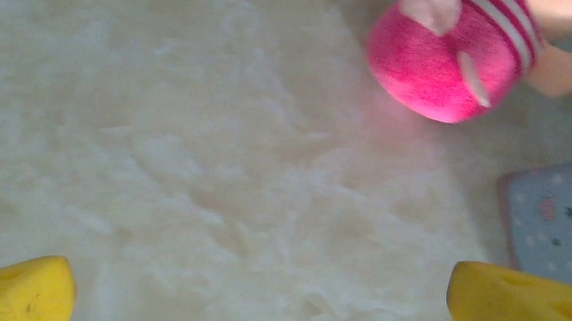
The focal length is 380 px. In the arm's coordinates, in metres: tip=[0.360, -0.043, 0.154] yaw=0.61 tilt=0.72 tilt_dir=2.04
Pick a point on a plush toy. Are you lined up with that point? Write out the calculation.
Plush toy: at (457, 52)
Where the gripper would land, going straight down: (232, 256)
Gap right in the picture ≈ 0.112 m
Gap up in the picture ≈ 0.106 m
Picture right, in the arm's axes = (cos(yaw), sin(yaw)) = (cos(0.61), sin(0.61)) = (0.820, 0.573)
Picture up, in the arm's axes = (-sin(yaw), cos(yaw)) = (-0.573, 0.820)
Move = gap right × picture right + gap up × picture up = 0.112 × (0.820, 0.573) + 0.106 × (-0.573, 0.820) = (0.031, 0.151) m
Goal = tip + move = (0.360, -0.043) + (0.031, 0.151) = (0.391, 0.108) m
Length of the move = √(0.031² + 0.151²) = 0.154 m
Lined up (within 0.02 m)? 0.154 ≥ 0.02, so no
